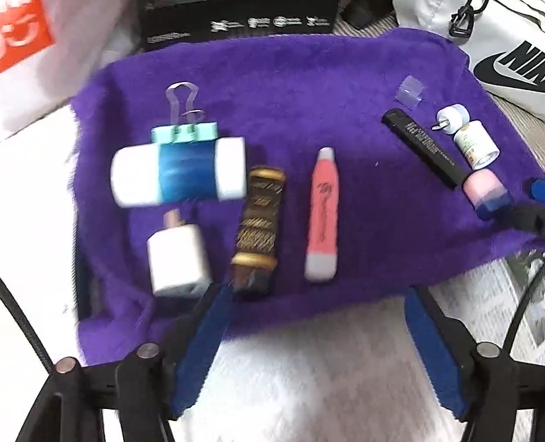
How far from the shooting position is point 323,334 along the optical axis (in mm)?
159

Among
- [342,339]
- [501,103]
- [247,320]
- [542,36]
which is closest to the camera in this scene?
[247,320]

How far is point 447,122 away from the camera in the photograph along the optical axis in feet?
0.699

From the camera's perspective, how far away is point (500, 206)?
0.574 ft

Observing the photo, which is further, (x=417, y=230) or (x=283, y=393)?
(x=417, y=230)

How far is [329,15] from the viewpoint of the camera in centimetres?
27.4

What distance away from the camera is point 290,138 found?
21.2cm

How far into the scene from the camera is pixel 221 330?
106mm

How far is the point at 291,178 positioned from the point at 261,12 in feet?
0.628

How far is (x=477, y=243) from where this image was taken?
5.72 inches

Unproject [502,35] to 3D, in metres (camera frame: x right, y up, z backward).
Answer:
(0.223, 0.188, -0.201)

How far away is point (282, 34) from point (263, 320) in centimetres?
28.7

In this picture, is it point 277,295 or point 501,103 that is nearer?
point 277,295

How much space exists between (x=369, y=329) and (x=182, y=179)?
13.2 centimetres

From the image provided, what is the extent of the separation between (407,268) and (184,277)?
10.7cm

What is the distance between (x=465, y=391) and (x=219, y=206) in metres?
0.159

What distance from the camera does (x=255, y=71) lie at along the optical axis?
231mm

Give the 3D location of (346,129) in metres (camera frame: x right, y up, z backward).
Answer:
(0.055, 0.069, -0.220)

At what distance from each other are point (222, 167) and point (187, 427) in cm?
14.1

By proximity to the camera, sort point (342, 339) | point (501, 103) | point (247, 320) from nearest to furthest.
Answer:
point (247, 320) → point (342, 339) → point (501, 103)

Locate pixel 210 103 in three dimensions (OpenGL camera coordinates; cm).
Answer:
(-5.0, 9.0, -22.4)

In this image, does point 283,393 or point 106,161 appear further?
point 106,161

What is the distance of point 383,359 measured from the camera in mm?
152
